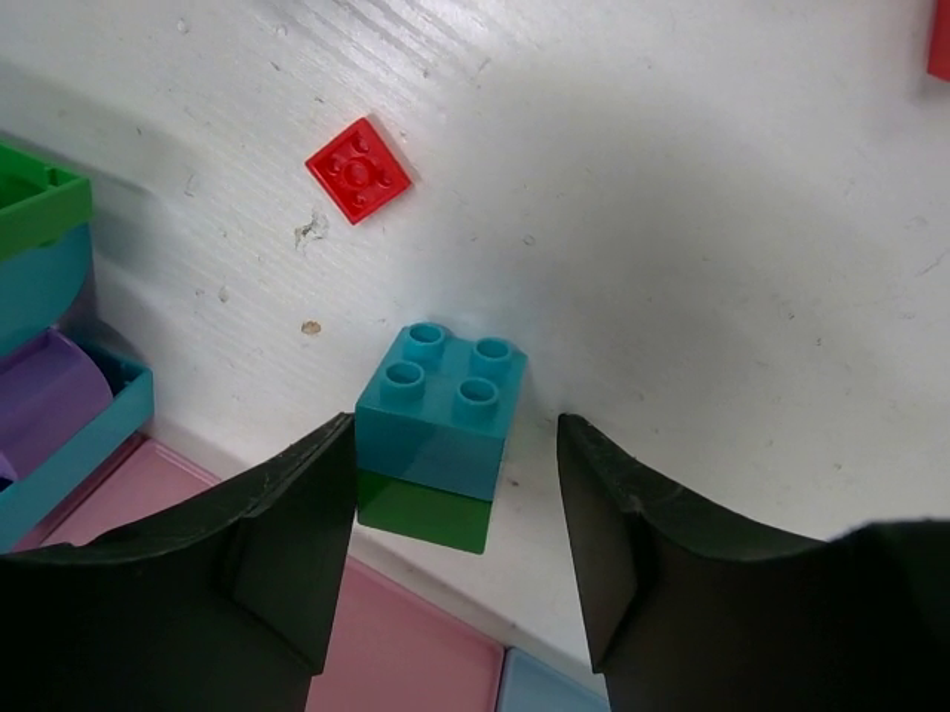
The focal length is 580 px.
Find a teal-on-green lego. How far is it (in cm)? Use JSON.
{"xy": [437, 404], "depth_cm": 12.3}
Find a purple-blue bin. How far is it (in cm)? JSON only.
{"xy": [54, 389], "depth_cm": 14.2}
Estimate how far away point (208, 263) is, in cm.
14.5
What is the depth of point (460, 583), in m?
0.20
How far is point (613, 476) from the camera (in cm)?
9.9
